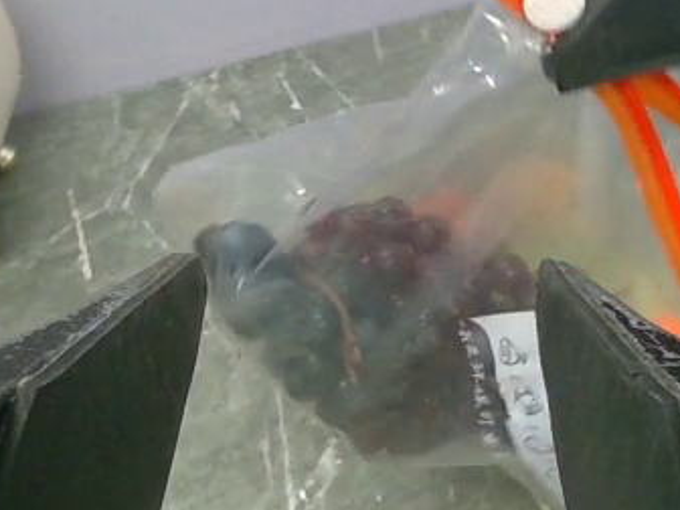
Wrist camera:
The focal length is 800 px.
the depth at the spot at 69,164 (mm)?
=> Close to 724 mm.
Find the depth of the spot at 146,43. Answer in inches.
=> Somewhere near 30.1 in.
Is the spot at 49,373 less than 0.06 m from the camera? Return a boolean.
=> false
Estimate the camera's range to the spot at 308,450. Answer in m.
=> Estimated at 0.545 m.
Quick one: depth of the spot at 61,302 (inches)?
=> The depth is 24.8 in.
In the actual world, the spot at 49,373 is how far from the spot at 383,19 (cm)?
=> Roughly 81.0 cm.
